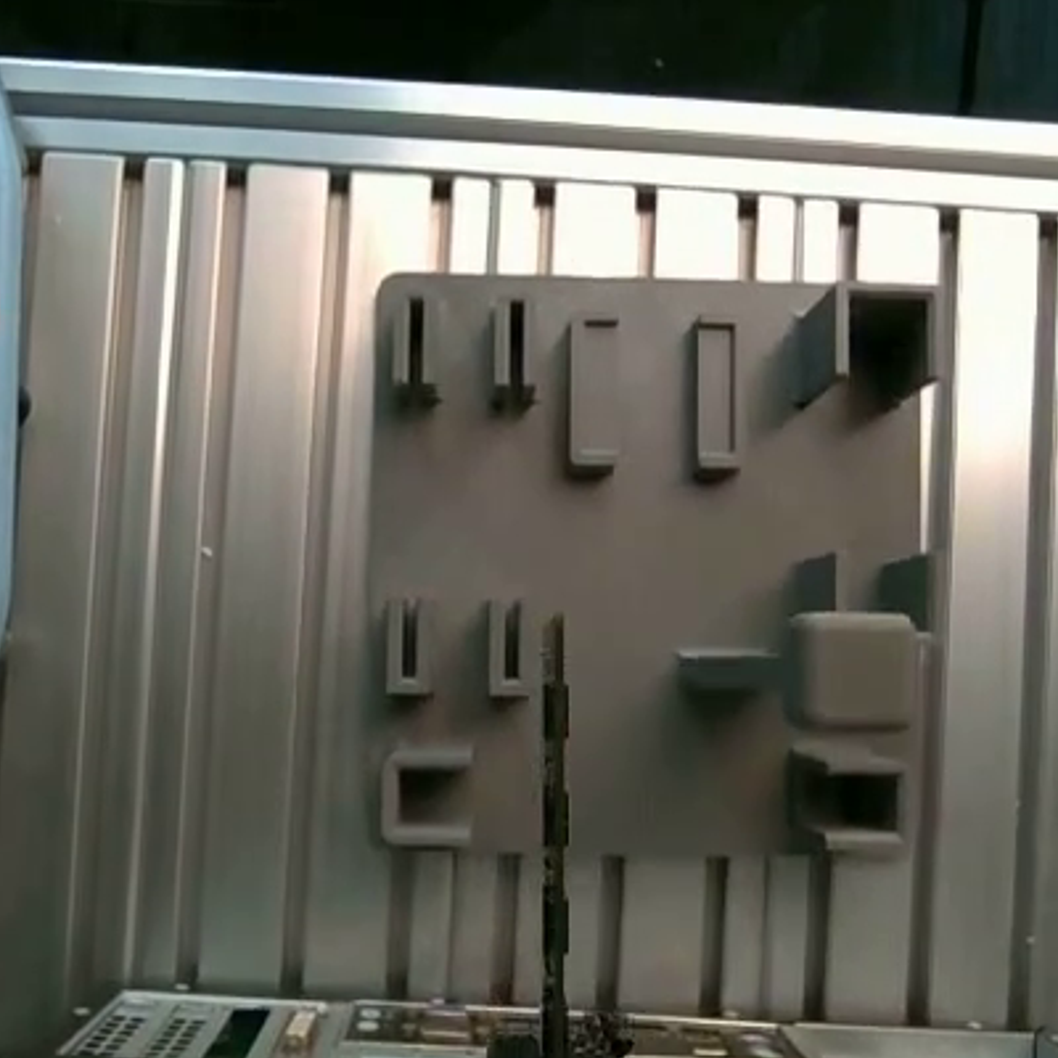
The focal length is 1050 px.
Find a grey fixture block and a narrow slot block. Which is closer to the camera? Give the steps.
Grey fixture block: at (853, 665), depth ≈ 25.3 cm
Narrow slot block: at (596, 368), depth ≈ 38.4 cm
Depths: 25.3 < 38.4
Closer: grey fixture block
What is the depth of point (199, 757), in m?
0.393
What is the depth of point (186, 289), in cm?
39.7
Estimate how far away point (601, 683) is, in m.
0.391
